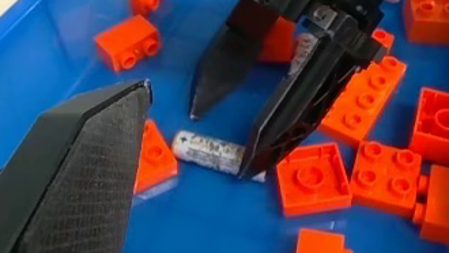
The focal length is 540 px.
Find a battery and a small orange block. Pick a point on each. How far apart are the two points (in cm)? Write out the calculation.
Battery: pixel (206, 151), depth ~ 25.0 cm
Small orange block: pixel (310, 176), depth ~ 23.8 cm
Offset in the image plane ~ 4.9 cm
Depth offset = 25.0 - 23.8 = 1.2 cm
Straight-line distance = sqrt(offset in the image plane**2 + depth offset**2) = sqrt(4.9**2 + 1.2**2) = 5.0 cm
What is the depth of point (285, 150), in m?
0.237
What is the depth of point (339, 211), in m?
0.237
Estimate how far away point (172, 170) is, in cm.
24.3
